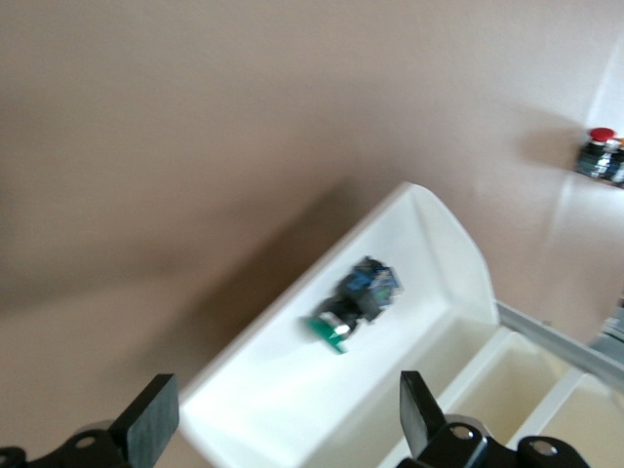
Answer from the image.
Prompt: How far does the hand have to reach forward to get level with the drawer at pixel (x=274, y=391)? In cm, please. Format: JSON
Response: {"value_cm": 15}

Prompt: How far ahead of the fingertips is the button at pixel (x=355, y=303), measured along the gripper's pointing direction? In cm, please. Format: JSON
Response: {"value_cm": 16}

Prompt: Is the tool tip left of the button at pixel (x=355, y=303)? Format: JSON
Response: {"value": true}

Prompt: Determine the lateral and vertical displacement of the end effector required to align it with the drawer at pixel (x=274, y=391) in the gripper frame. In cm, please. Format: JSON Use signs: + is right and up.
Response: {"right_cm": -2, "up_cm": -8}

